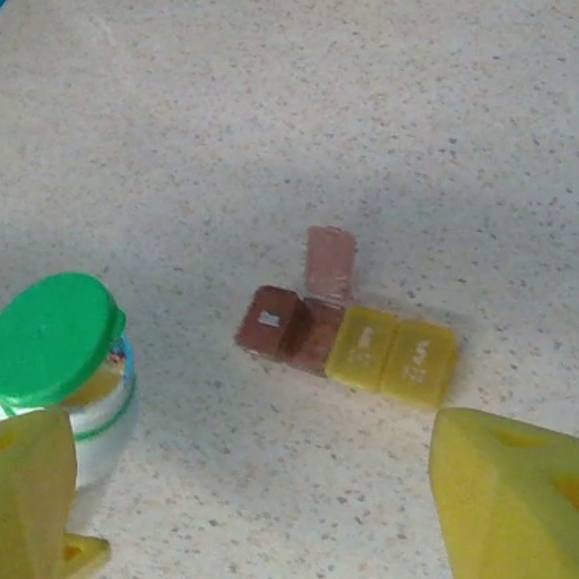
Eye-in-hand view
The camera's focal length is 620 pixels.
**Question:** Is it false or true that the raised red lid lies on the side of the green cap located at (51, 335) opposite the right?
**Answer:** false

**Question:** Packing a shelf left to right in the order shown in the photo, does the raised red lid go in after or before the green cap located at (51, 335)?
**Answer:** after

